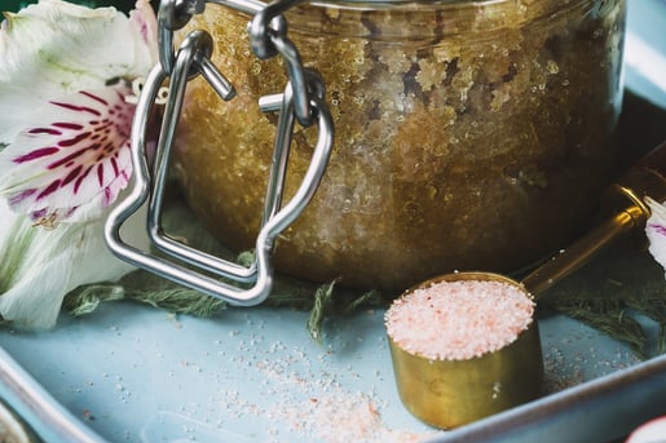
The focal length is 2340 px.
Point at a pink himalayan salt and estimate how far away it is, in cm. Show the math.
Pixel: (459, 318)
Endpoints: (386, 327), (534, 308)
Span in pixels = √((534 - 386)² + (327 - 308)²) = 149 px
True span ≈ 2.7 cm
Depth = focal length · true span / span in pixels = 2340 · 2.7 / 149 = 42.4 cm
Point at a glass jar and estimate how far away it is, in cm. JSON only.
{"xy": [411, 48], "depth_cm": 43.2}
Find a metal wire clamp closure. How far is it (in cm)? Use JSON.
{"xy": [157, 172], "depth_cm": 43.8}
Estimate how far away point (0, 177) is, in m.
0.451
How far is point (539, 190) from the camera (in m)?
0.457
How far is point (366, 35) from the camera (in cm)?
43.1
